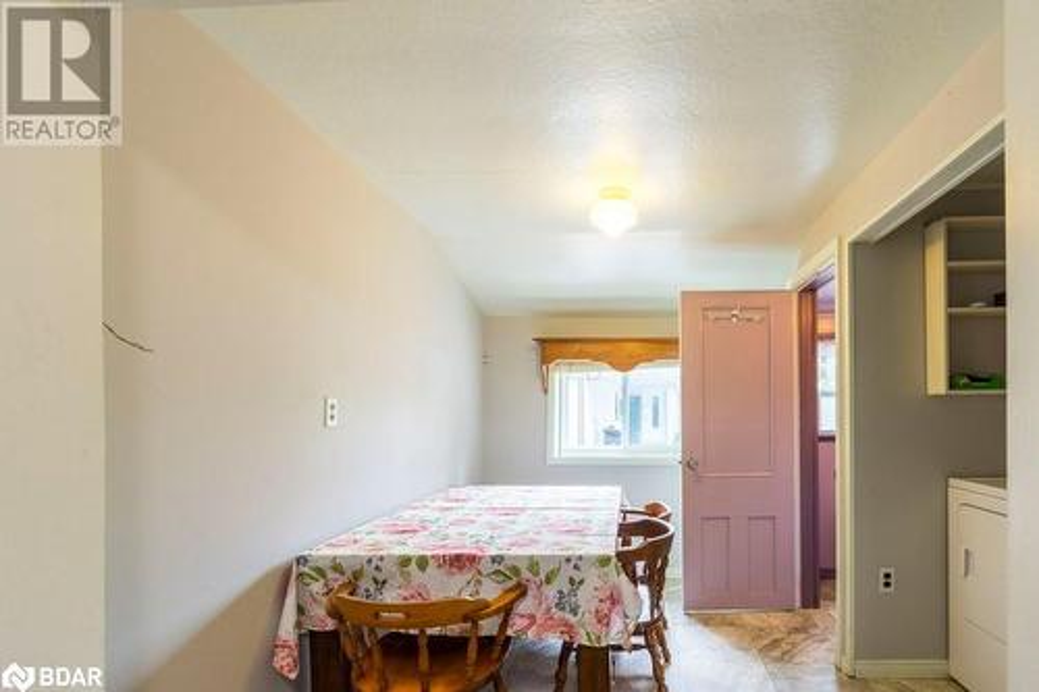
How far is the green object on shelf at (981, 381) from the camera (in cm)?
305.1
